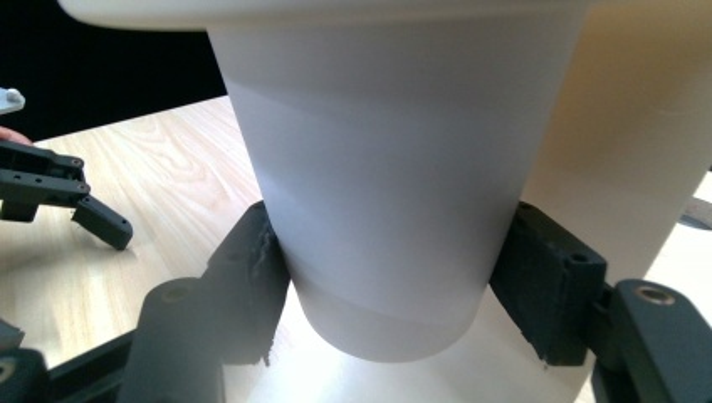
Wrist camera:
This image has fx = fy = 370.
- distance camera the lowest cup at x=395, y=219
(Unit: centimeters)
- 6.2 cm.
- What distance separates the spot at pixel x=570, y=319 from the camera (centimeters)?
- 7.1 cm.
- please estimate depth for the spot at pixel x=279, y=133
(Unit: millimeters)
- 57 mm.
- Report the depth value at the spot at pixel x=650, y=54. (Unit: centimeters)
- 8.7 cm.
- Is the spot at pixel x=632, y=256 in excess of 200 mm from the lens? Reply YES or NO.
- NO.
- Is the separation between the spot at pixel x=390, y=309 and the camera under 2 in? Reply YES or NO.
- NO.
